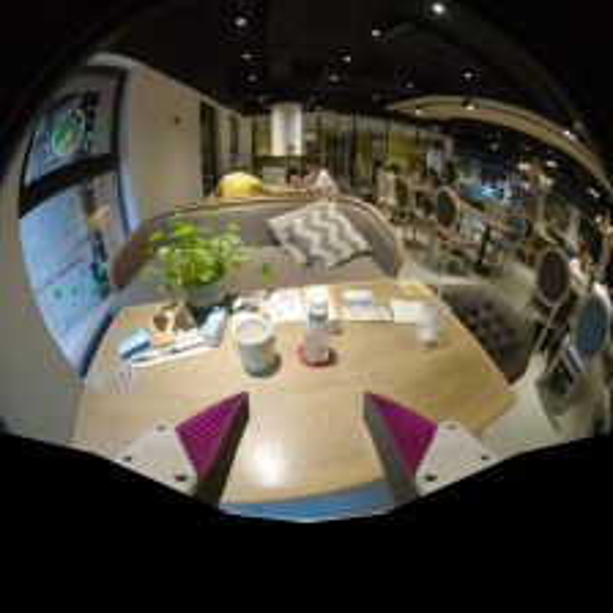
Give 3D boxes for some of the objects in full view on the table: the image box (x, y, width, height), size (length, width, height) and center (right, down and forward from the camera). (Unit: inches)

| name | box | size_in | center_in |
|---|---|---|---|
| white mug | [233, 317, 43, 55] | [3.4, 3.3, 3.8] | [-4.5, 3.5, 20.4] |

